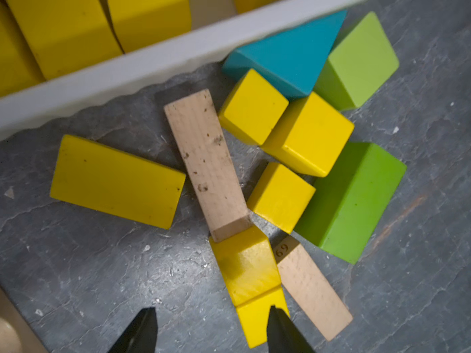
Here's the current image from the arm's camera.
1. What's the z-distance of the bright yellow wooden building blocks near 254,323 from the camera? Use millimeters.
The bright yellow wooden building blocks near 254,323 sits about 127 millimeters away.
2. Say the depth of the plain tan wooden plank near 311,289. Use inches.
Maybe 5.8 inches.
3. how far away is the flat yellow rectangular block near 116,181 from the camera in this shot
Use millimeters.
Maybe 112 millimeters.
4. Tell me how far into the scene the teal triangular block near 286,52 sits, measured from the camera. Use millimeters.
Somewhere near 100 millimeters.
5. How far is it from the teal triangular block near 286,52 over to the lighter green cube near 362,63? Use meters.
Looks like 0.040 meters.
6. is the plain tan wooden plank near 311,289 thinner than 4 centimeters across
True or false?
true
